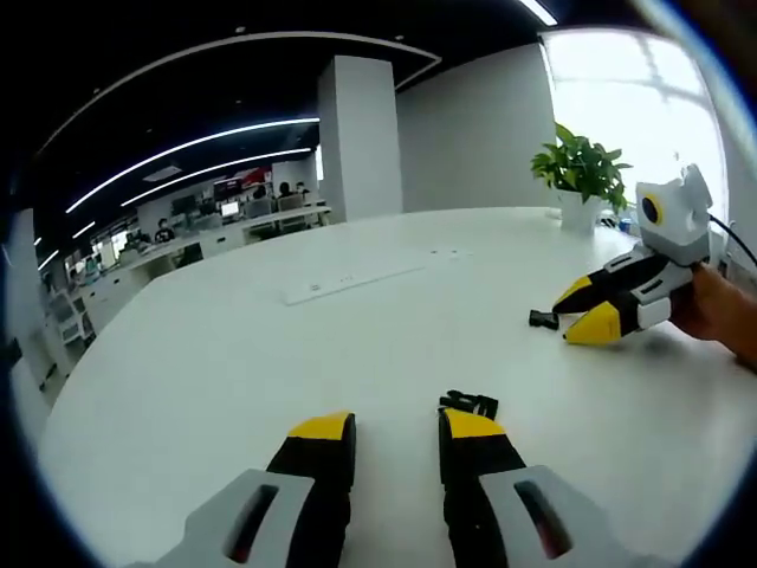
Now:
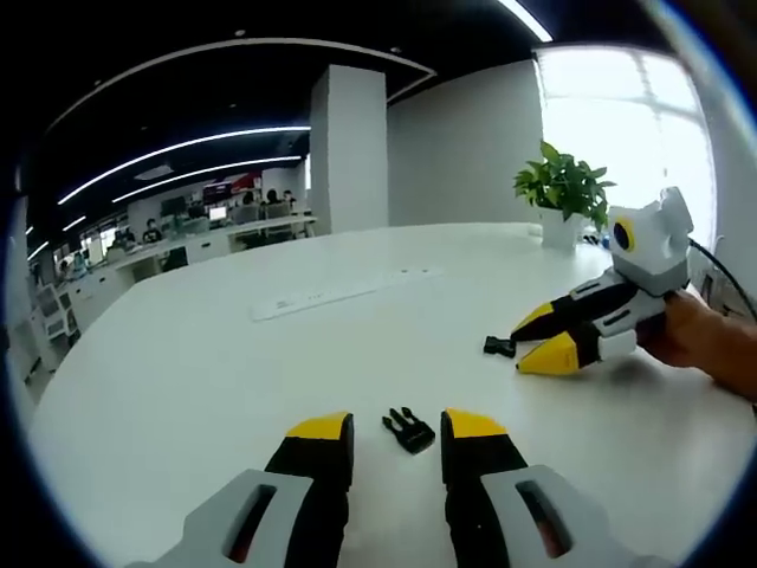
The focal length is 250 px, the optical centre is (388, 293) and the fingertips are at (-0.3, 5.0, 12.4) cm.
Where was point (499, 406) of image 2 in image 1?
[544, 380]
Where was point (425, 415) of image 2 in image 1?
[478, 391]
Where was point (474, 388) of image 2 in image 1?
[523, 361]
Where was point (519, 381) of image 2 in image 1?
[566, 352]
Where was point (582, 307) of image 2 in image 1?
[617, 279]
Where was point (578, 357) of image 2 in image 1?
[621, 326]
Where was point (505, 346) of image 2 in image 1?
[549, 318]
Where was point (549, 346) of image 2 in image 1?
[592, 315]
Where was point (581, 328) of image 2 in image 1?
[619, 298]
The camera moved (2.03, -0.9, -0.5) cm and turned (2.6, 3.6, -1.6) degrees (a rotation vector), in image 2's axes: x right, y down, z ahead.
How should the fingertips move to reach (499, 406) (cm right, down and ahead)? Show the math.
In image 1: (544, 380)
Lens distortion: too large to triangulate
Estimated depth: about 13.9 cm
Right of the camera: about 7.2 cm
Down from the camera: about 7.3 cm
From the fingertips = (right, down, depth) - fingertips = (7.2, 7.3, 13.9) - (-0.3, 5.0, 12.4) = (7.5, 2.3, 1.5) cm
Is that point where the fingertips would close? no
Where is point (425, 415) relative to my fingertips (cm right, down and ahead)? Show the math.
In image 1: (478, 391)
Lens distortion: too large to triangulate
Estimated depth: about 13.8 cm
Right of the camera: about 2.2 cm
Down from the camera: about 7.4 cm
From the fingertips = (right, down, depth) - fingertips = (2.2, 7.4, 13.8) - (-0.3, 5.0, 12.4) = (2.5, 2.4, 1.4) cm
Is that point where the fingertips would close? no
